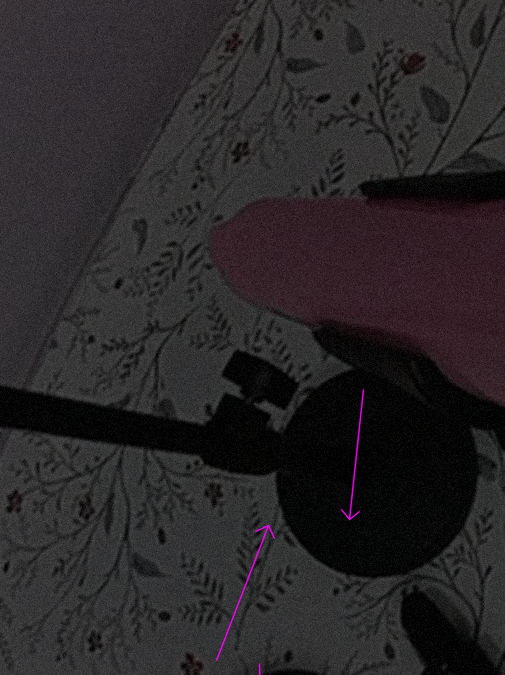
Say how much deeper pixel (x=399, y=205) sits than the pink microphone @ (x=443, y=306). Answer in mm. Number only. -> 25
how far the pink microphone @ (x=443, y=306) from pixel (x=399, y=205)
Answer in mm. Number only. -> 31
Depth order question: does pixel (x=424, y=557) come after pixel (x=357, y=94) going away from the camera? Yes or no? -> no
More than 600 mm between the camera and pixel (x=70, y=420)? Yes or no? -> no
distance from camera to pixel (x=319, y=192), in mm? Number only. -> 474
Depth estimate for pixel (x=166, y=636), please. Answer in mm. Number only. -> 463
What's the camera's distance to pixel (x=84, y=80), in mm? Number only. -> 515
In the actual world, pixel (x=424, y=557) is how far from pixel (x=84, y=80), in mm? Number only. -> 373
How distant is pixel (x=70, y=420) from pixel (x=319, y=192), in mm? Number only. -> 284
